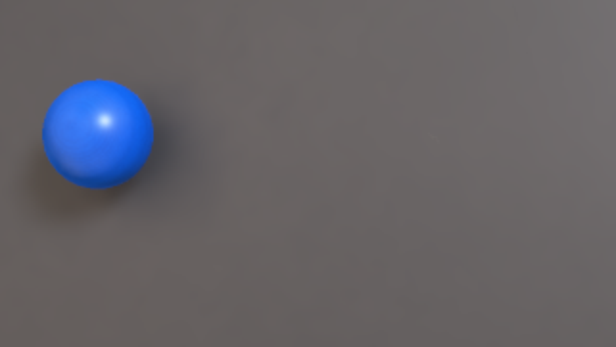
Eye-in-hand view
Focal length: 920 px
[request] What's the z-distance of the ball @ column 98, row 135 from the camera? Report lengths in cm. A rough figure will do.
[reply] Around 20 centimetres.
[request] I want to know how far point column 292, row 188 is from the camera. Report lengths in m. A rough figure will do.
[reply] I'd say 0.22 metres.
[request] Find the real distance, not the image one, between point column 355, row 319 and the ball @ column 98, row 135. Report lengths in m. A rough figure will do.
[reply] 0.07 metres
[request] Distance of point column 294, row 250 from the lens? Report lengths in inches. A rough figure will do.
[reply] It's about 9 inches away.
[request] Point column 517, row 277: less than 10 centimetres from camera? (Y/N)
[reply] N
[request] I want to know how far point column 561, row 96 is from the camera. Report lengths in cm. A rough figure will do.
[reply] 21 centimetres, roughly.
